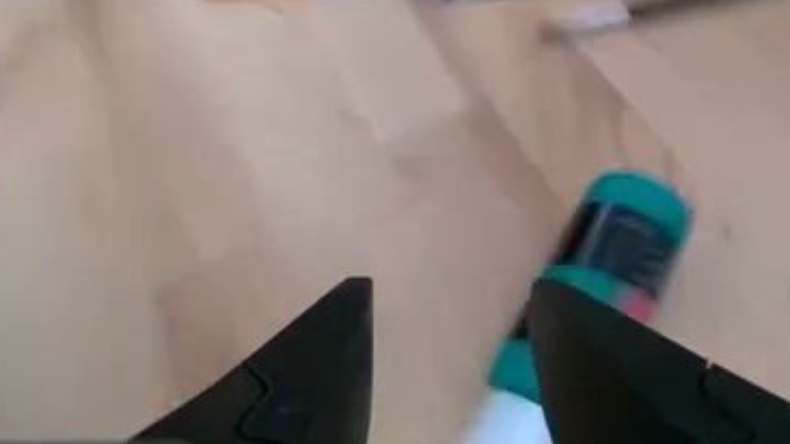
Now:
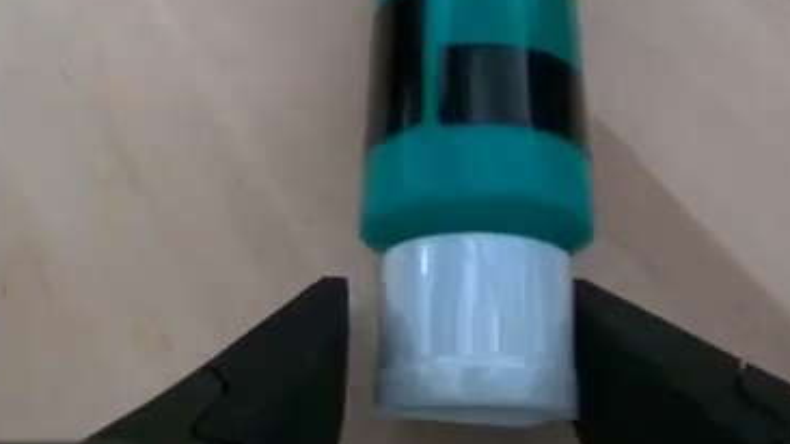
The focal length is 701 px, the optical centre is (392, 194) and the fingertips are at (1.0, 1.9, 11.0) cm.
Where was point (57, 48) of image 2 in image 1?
[346, 245]
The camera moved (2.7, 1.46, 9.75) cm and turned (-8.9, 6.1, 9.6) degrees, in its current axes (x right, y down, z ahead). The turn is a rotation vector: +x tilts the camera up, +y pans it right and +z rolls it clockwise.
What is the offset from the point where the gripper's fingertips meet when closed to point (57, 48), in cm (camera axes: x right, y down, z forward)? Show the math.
In image 1: (346, 245)
Lens distortion: small
With the camera's turn undone = (346, 245) rotated by (8.9, -6.1, -9.6) degrees = (271, 150)
Shift in x = 271 − 57 = 214 px
Pixels from centre = 271 − 392 = -121 px
Depth = (focal length × move right − pixels from centre × move ahead) ÷ shift = (701 × 2.7 − (-121) × 9.75) ÷ 214 = (1892.7 − (-1179.75)) ÷ 214 = 3072.45 ÷ 214 = 14.4 cm
Right of the camera = (x − centre x) × depth ÷ focal length = (57 − 392) × 14.4 ÷ 701 = -6.9 cm
Down from the camera = (y − centre y) × depth ÷ focal length = (48 − 194) × 14.4 ÷ 701 = -3.0 cm
Offset = (right, down, depth) − fingertips = (-6.9, -3.0, 14.4) − (1.0, 1.9, 11.0) = (-7.9, -4.9, 3.4) cm
Between the fingers? no
